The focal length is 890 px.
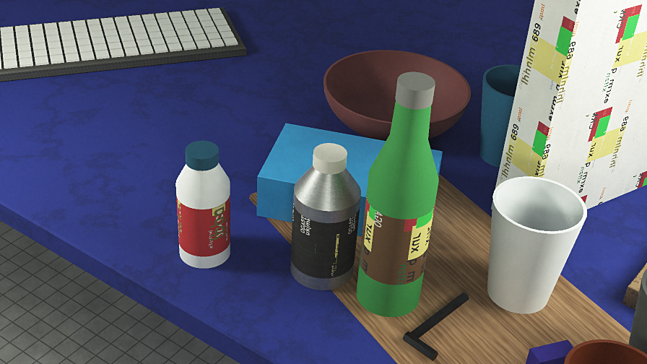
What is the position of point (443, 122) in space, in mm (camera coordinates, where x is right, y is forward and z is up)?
(135, 999, 67)

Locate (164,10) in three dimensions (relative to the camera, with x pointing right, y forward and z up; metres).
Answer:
(-0.233, 1.305, 0.252)

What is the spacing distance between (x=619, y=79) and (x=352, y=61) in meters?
0.354

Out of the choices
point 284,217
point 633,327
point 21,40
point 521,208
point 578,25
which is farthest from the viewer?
point 21,40

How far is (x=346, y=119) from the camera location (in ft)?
3.322

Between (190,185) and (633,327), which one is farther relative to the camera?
(190,185)

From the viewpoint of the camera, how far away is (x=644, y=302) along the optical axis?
707mm

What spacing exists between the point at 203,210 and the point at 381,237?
0.168 metres

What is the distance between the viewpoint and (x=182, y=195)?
2.663ft

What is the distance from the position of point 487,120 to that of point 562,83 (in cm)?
18.3

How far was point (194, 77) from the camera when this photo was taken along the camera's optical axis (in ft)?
3.775

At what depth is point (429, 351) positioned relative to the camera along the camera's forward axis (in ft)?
2.533

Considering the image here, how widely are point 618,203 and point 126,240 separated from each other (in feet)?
1.743

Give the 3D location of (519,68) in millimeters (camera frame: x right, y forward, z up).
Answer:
(224, 1015, 130)

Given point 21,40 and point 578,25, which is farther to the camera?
point 21,40

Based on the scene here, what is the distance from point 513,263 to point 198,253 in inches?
11.55

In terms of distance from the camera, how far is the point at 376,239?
77.0cm

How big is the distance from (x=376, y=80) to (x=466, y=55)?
18.4 cm

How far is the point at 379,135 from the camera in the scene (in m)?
1.002

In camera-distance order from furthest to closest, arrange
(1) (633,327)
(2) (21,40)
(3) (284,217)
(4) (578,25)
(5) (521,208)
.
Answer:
(2) (21,40) → (3) (284,217) → (5) (521,208) → (4) (578,25) → (1) (633,327)

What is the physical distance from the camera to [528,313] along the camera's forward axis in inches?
32.60

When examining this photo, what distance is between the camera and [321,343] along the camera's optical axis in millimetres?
785
